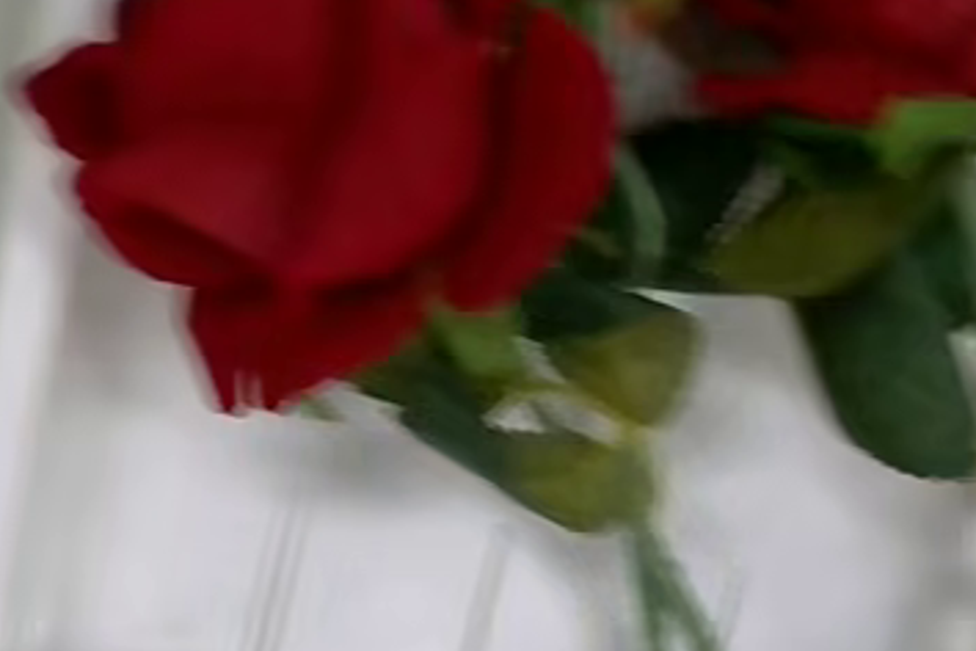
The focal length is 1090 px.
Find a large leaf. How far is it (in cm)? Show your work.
Location: (889, 362)
Edges: (857, 284), (935, 479)
Size in the image = sqrt((935 - 857)^2 + (479 - 284)^2) = 210 px
Physical size ≈ 4.0 cm
Depth = focal length * physical size / size in the image = 1090 * 4.0 / 210 = 20.8 cm
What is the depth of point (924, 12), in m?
0.174
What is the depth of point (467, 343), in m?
0.190
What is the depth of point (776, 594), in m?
0.263
